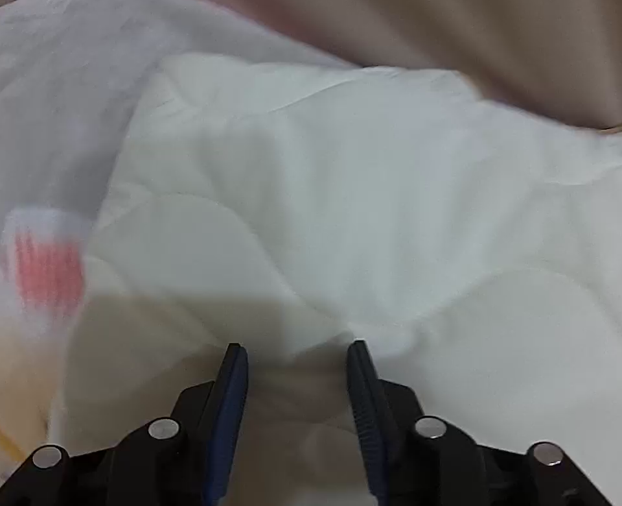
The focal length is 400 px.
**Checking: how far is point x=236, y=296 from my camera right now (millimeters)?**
125

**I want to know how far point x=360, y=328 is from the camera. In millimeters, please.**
129

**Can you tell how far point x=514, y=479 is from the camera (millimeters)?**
67

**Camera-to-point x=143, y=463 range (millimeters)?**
64

